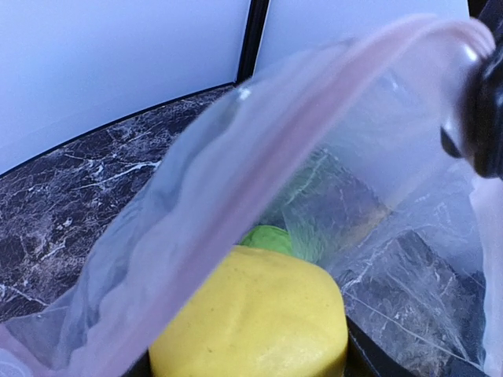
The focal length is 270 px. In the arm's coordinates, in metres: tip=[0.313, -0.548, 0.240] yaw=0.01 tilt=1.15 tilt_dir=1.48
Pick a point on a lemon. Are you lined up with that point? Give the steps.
Lemon: pixel (266, 317)
Going straight down, the gripper lands at: (251, 332)
Error right in the image ~ -0.003 m
Error up in the image ~ -0.003 m
Image right, in the arm's axes = (cos(yaw), sin(yaw)) = (cos(0.01), sin(0.01)) = (1.000, 0.010)
Image up, in the arm's axes = (-sin(yaw), cos(yaw)) = (-0.010, 1.000)
Move = error right * image right + error up * image up = -0.003 * (1.000, 0.010) + (-0.003) * (-0.010, 1.000) = (-0.003, -0.003) m
Target = tip + move = (0.313, -0.548) + (-0.003, -0.003) = (0.310, -0.551) m
Length of the move = sqrt((-0.003)**2 + (-0.003)**2) = 0.004 m
Lined up (within 0.02 m)? 0.004 < 0.02, so yes
